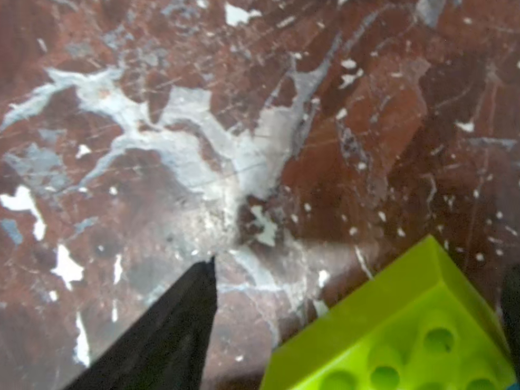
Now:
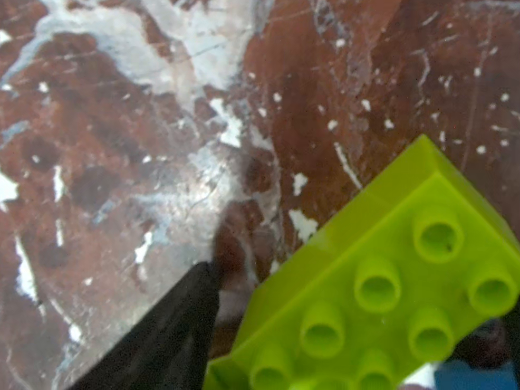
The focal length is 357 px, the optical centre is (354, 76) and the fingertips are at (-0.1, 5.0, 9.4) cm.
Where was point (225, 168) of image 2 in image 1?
[260, 263]
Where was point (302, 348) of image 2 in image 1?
out of view
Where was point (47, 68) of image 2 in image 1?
[117, 176]
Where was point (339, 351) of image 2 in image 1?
out of view
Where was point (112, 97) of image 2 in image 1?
[169, 201]
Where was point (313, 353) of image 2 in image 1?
out of view
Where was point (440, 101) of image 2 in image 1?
[444, 216]
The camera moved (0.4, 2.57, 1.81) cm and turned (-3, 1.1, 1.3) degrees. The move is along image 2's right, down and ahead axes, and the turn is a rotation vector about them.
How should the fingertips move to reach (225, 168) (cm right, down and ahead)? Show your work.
In image 1: (260, 263)
Lens distortion: small, but non-square pixels can throw off triangulation
Depth by eye ≈ 9.2 cm
Right of the camera ≈ -3.3 cm
Down from the camera ≈ 2.2 cm
From the fingertips = (right, down, depth) - fingertips = (-3.3, 2.2, 9.2) - (-0.1, 5.0, 9.4) = (-3.2, -2.8, -0.2) cm
Between the fingers? no
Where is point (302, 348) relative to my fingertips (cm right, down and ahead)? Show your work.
In image 1: out of view, so can't triangulate
Depth by eye ≈ 7.5 cm
Right of the camera ≈ -1.1 cm
Down from the camera ≈ 5.3 cm
From the fingertips = (right, down, depth) - fingertips = (-1.1, 5.3, 7.5) - (-0.1, 5.0, 9.4) = (-1.0, 0.3, -1.9) cm
Between the fingers? yes
